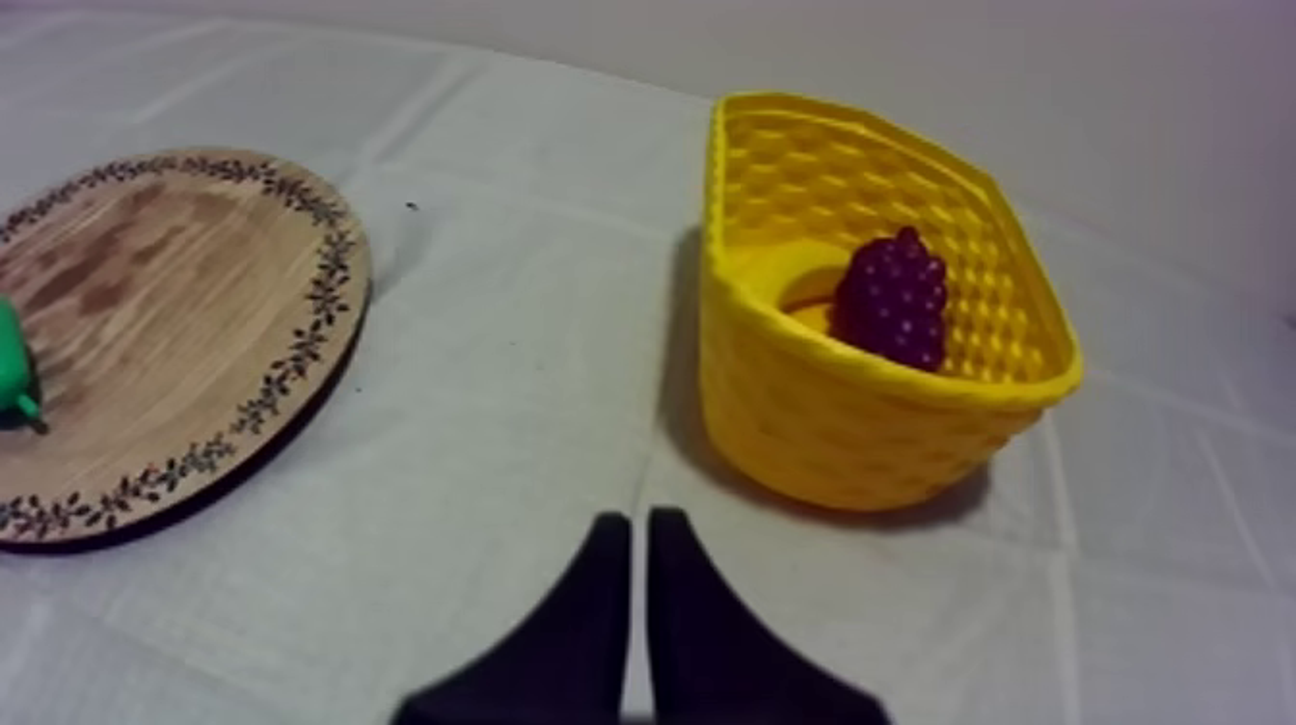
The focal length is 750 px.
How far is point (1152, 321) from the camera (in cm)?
54.0
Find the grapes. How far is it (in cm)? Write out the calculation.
Location: (891, 299)
Endpoints: (837, 285), (946, 303)
Size in pixels = √((946 − 837)² + (303 − 285)²) = 110 px
Real size ≈ 6.0 cm
Depth = focal length × real size / size in pixels = 750 × 6.0 / 110 = 40.9 cm
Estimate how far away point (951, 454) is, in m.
0.296
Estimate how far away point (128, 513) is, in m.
0.241
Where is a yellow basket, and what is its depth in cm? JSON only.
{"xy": [830, 415], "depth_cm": 28.5}
